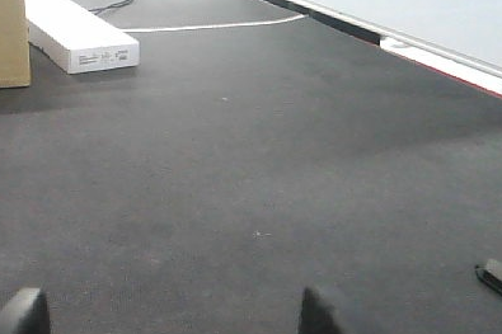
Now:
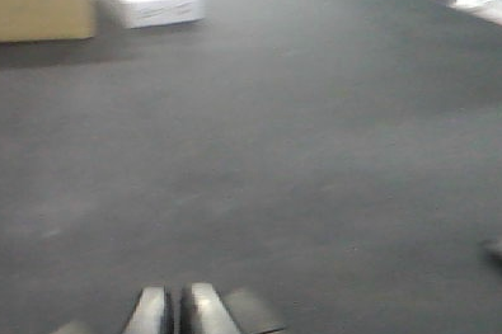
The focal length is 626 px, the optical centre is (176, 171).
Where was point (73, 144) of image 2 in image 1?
[7, 198]
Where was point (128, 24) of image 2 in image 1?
[67, 71]
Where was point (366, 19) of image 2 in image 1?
[296, 63]
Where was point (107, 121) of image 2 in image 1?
[42, 173]
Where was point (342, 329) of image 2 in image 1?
out of view
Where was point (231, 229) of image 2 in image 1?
[161, 281]
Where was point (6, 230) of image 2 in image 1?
out of view
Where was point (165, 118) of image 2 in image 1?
[100, 168]
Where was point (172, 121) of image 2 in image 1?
[107, 171]
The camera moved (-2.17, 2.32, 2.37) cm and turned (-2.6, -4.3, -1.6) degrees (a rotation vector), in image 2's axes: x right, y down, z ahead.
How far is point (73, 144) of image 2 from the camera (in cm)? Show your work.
In image 1: (7, 198)
Lens distortion: small
With the camera's turn undone = (7, 198) rotated by (2.6, 4.3, 1.6) degrees = (56, 165)
Disparity in y = 165 − 144 = 21 px
Pixels from centre = 165 − 171 = -6 px
Depth = (focal length × move down − pixels from centre × move ahead) / disparity = (626 × 2.32 − (-6) × 2.37) / 21 = (1452.32 − (-14.22)) / 21 = 1466.54 / 21 = 69.8 cm
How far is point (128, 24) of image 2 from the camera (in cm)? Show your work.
In image 1: (67, 71)
Lens distortion: small
With the camera's turn undone = (67, 71) rotated by (2.6, 4.3, 1.6) degrees = (117, 40)
Disparity in y = 40 − 24 = 16 px
Pixels from centre = 40 − 171 = -131 px
Depth = (focal length × move down − pixels from centre × move ahead) / disparity = (626 × 2.32 − (-131) × 2.37) / 16 = (1452.32 − (-310.47)) / 16 = 1762.79 / 16 = 110.2 cm
